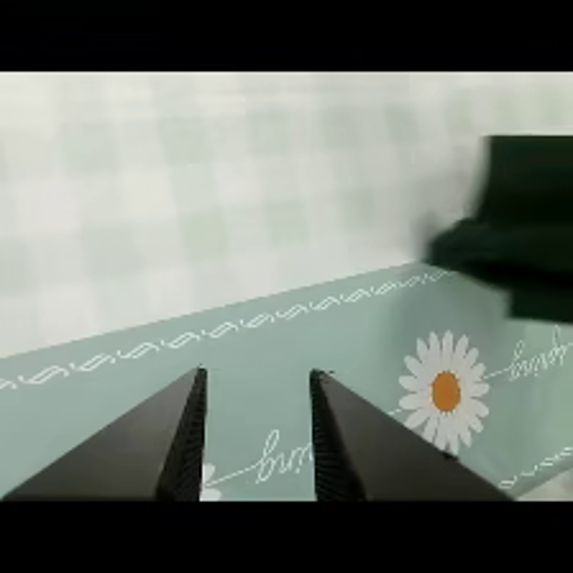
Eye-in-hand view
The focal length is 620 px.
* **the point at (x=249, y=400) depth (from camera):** 49 cm
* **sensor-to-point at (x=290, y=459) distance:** 50 cm
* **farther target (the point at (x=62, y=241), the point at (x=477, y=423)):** the point at (x=477, y=423)
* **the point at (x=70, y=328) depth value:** 43 cm
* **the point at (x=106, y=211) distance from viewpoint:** 45 cm
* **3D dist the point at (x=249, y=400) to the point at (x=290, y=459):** 6 cm
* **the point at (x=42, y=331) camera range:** 42 cm
